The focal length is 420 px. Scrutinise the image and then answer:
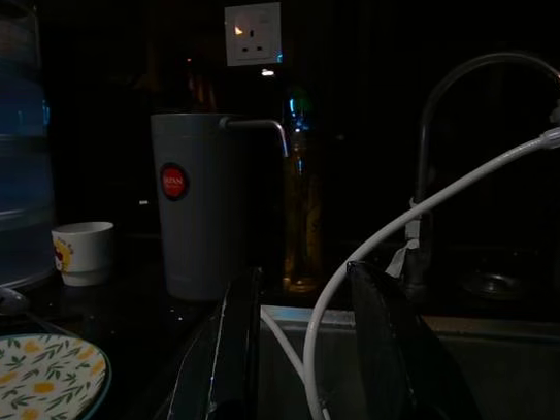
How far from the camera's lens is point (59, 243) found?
1.907ft

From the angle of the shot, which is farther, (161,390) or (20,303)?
(20,303)

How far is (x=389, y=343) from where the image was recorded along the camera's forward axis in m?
0.078

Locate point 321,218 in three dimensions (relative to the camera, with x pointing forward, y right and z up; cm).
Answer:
(56.7, 5.5, -1.0)

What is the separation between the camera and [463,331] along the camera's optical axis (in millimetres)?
509

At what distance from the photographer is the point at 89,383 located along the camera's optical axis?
31.5 cm

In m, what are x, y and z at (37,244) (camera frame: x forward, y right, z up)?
(0.609, -0.360, -0.050)

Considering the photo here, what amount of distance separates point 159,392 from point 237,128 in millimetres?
292

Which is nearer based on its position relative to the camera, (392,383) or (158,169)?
(392,383)

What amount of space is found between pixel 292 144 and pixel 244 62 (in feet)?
0.544

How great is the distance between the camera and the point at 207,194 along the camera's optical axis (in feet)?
1.674

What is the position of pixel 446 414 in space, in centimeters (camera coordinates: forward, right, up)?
(6.4, 2.5, -3.1)

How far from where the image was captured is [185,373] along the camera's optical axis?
72 mm

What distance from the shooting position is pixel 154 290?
58.7 cm

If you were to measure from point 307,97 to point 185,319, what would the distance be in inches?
12.75

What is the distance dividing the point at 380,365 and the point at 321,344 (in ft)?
1.527

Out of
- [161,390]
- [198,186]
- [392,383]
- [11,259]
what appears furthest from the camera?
[11,259]

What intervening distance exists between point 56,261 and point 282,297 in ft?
1.093

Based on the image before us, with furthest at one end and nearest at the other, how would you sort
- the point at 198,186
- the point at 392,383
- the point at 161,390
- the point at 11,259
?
the point at 11,259 > the point at 198,186 > the point at 161,390 > the point at 392,383

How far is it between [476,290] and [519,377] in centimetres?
11.2

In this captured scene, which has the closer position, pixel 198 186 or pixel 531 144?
pixel 531 144

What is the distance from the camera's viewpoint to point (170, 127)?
500 millimetres

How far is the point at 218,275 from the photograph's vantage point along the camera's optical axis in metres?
0.539
